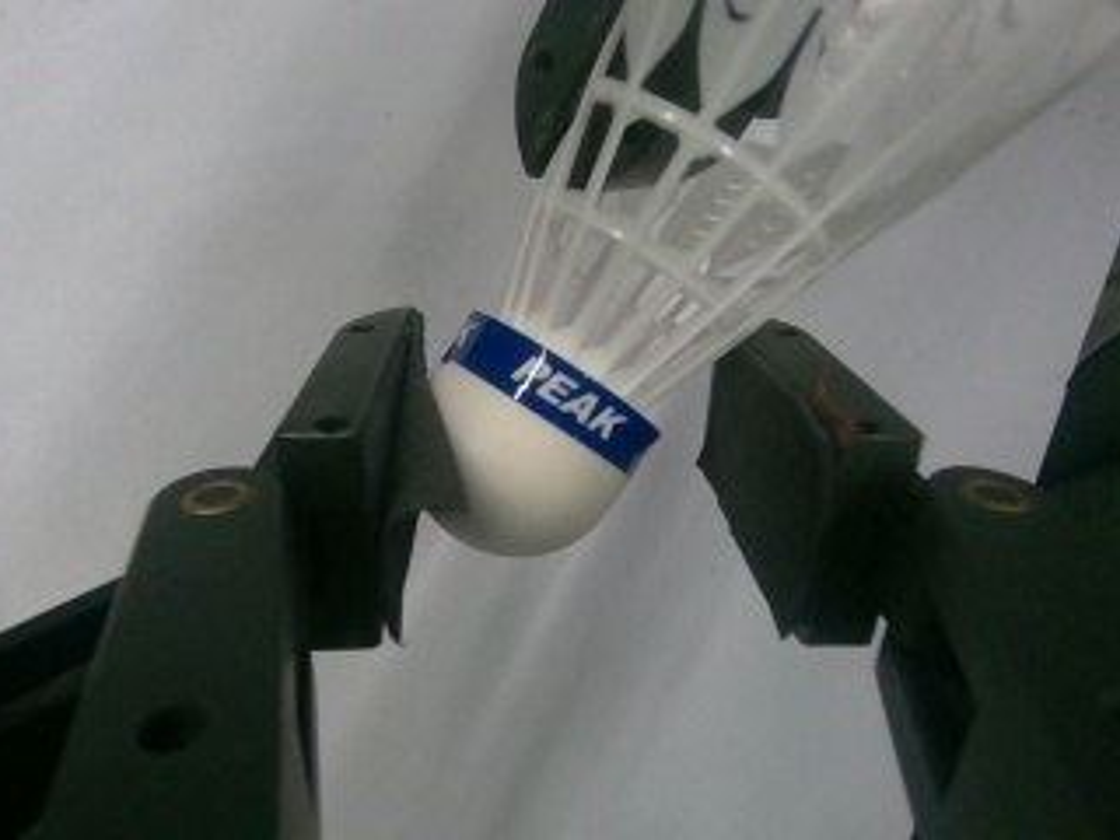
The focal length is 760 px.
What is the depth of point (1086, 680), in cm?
5.2
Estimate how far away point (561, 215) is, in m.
0.080
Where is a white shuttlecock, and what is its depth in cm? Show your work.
Pixel: (666, 264)
Edges: (596, 69), (800, 290)
Size in pixels = √((800 - 596)² + (290 - 69)²) = 301 px
Real size ≈ 3.1 cm
Distance from the camera = focal length · real size / size in pixels = 760 · 3.1 / 301 = 7.8 cm
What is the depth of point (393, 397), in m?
0.087
